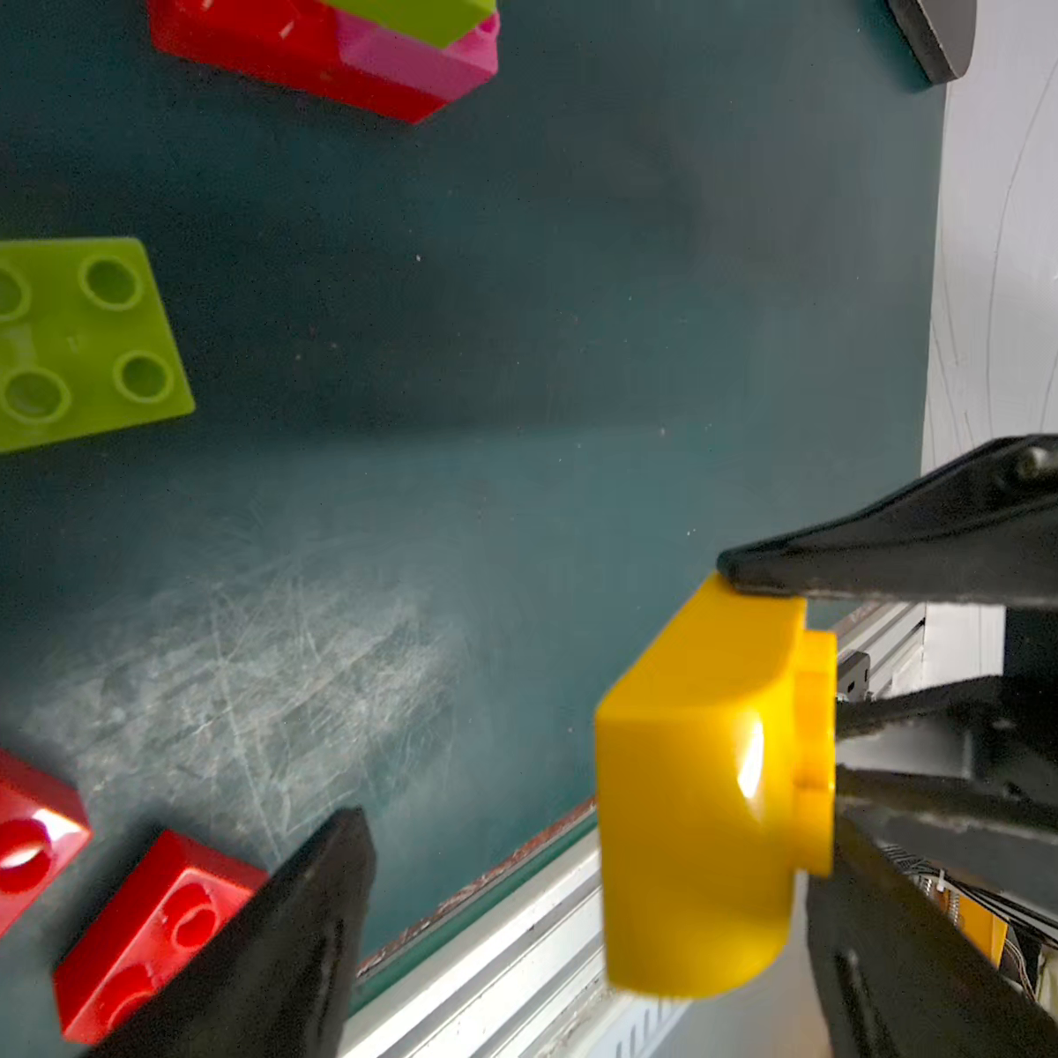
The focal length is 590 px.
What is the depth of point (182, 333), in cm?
12.9
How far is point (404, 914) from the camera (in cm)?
18.7
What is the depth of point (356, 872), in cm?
9.1
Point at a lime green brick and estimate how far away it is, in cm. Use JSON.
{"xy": [47, 310], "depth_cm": 10.3}
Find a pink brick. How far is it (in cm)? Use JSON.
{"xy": [446, 71], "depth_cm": 14.3}
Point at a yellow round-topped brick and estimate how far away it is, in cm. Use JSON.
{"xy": [717, 765], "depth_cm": 7.3}
